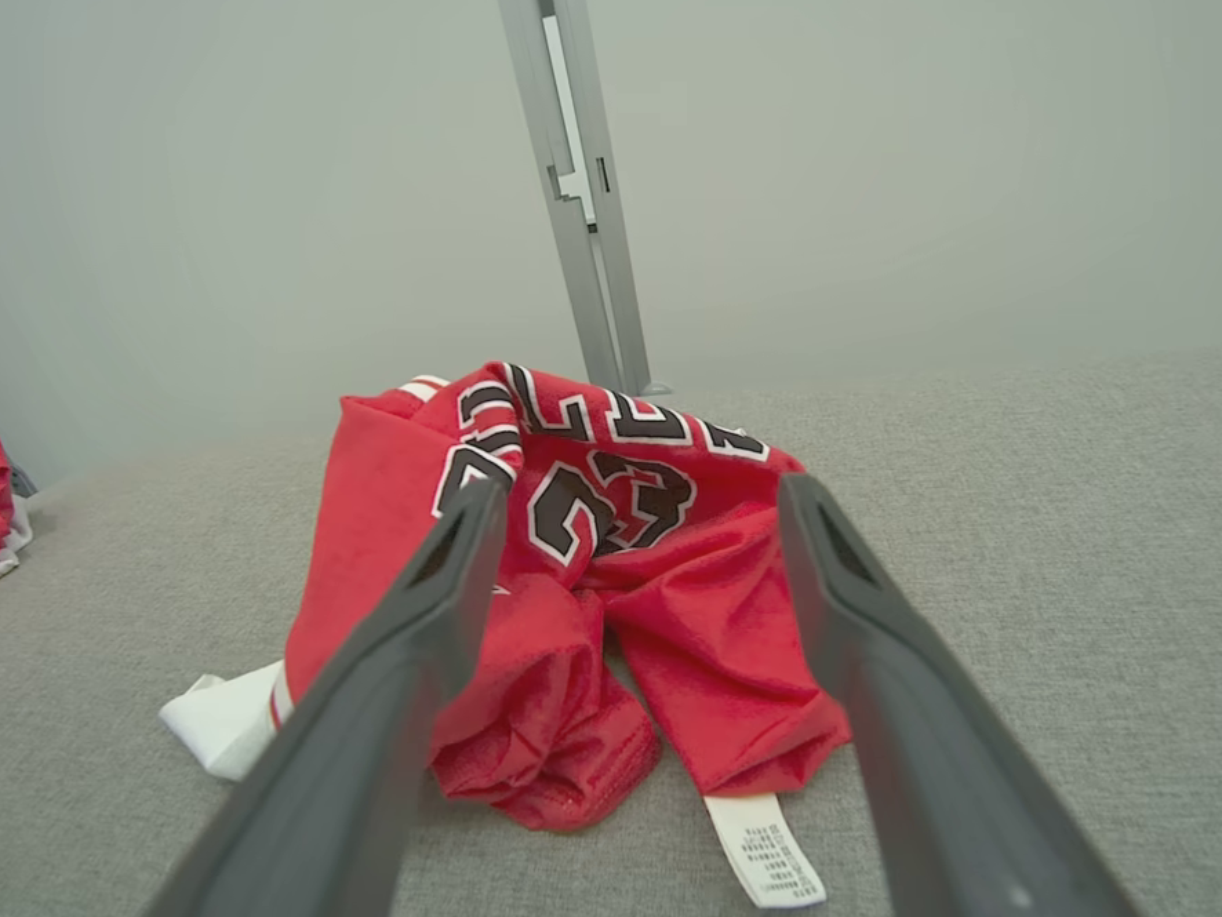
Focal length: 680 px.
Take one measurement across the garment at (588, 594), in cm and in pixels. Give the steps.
Real span: about 14.1 cm
Edge pixels: (533, 826), (636, 400)
Apparent span = sqrt((636 - 533)^2 + (826 - 400)^2) = 438 px
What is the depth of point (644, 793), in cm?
21.7
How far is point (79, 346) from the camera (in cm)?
92.8
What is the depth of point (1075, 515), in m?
0.288
